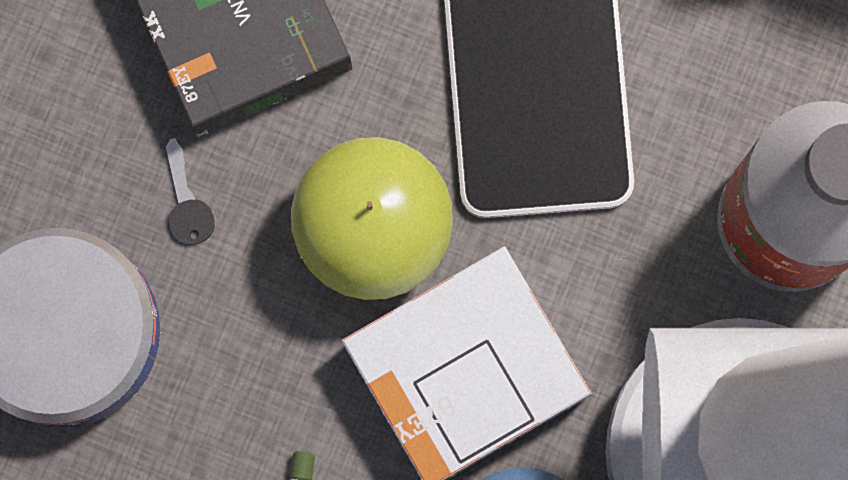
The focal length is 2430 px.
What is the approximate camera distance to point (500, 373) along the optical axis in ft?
3.428

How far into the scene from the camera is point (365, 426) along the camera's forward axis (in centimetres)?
107.1

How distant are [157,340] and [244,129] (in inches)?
4.08

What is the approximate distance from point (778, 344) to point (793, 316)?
148 millimetres

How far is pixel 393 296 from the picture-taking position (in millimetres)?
1051

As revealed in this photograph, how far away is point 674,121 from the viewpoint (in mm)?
1089

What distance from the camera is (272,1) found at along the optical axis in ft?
3.502

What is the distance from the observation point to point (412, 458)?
1040 mm

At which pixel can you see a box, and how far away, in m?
(466, 367), 1.045 m

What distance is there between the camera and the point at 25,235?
1051 millimetres

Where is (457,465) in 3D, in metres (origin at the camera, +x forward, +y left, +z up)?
(1.040, -0.014, -0.097)

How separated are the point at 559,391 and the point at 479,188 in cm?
10.0

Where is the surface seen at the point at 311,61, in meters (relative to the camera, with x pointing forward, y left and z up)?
(1.064, 0.049, 0.078)

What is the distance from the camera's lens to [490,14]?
108.8 centimetres
